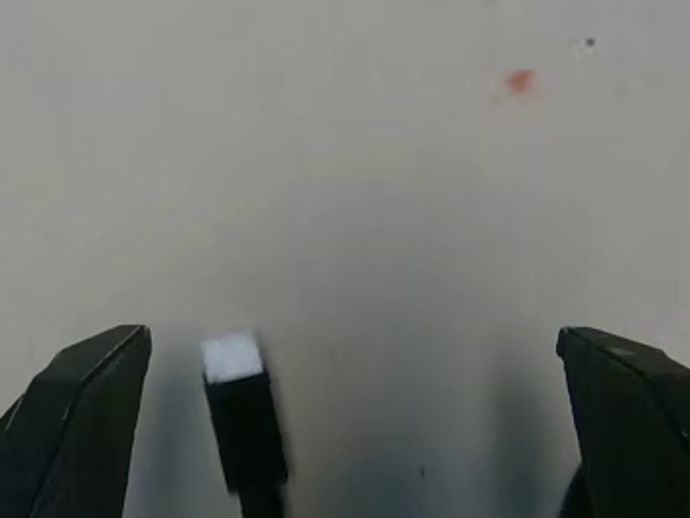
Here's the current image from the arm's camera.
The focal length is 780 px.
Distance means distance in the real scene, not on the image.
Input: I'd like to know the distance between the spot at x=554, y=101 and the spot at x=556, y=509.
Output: about 9.1cm
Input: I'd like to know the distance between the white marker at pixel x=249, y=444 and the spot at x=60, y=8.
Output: about 9.3cm
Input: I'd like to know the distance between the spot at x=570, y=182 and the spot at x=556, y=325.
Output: about 3.2cm
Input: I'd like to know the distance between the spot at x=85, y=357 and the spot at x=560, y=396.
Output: about 11.2cm
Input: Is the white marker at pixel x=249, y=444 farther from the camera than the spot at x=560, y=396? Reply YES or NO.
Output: NO
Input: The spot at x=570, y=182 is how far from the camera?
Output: about 17.5cm
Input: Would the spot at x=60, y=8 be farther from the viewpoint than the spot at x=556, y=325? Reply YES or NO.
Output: NO
